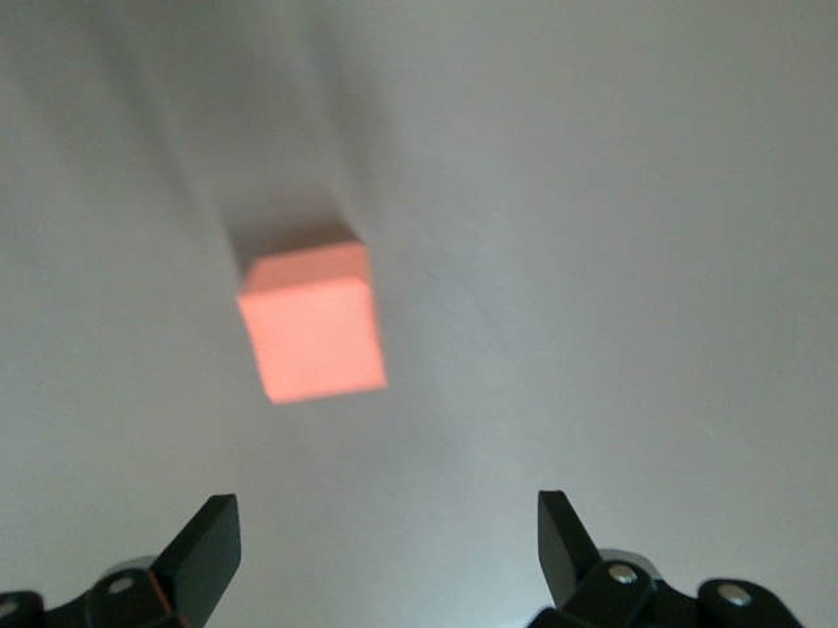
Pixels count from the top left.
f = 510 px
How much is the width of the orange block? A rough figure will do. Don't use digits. sixty millimetres
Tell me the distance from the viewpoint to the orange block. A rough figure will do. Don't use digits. two hundred thirty-three millimetres
